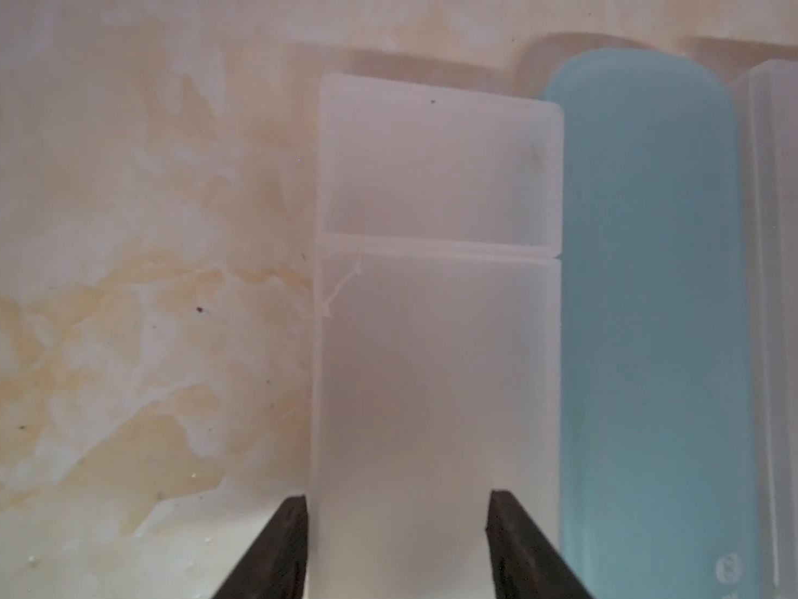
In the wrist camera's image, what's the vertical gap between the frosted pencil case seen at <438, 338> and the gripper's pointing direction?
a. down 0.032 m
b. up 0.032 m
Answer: b
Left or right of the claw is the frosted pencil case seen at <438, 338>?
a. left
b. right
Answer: b
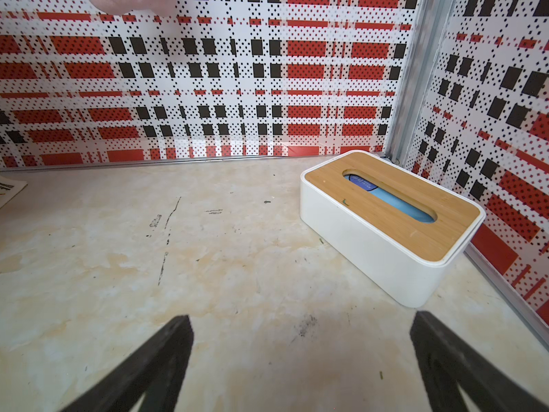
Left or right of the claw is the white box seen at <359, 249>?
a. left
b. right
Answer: b
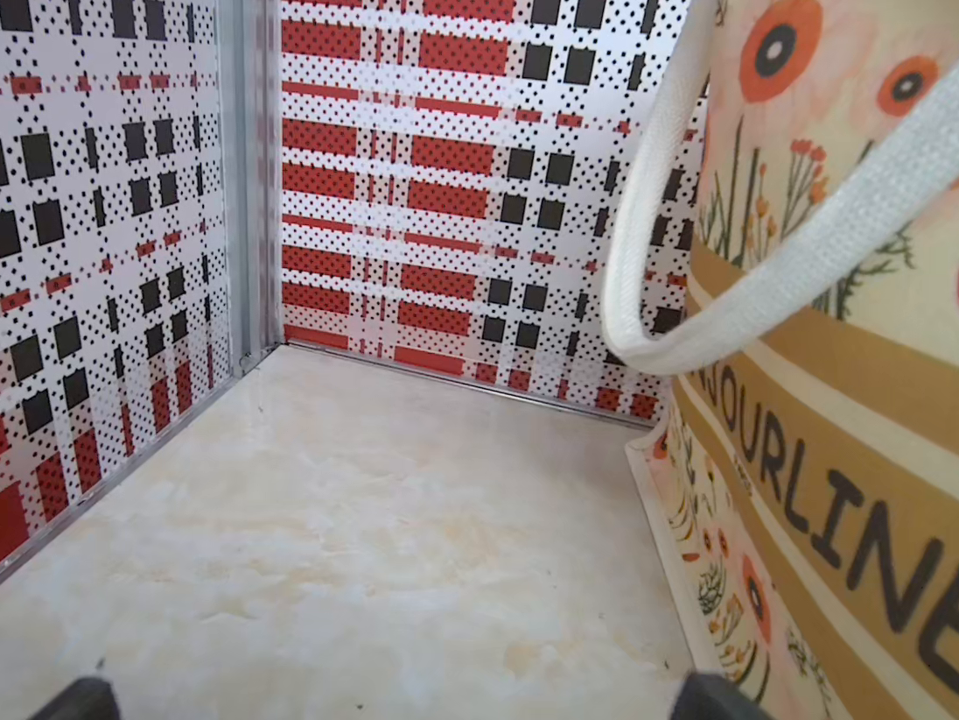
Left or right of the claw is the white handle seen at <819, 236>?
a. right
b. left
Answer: a
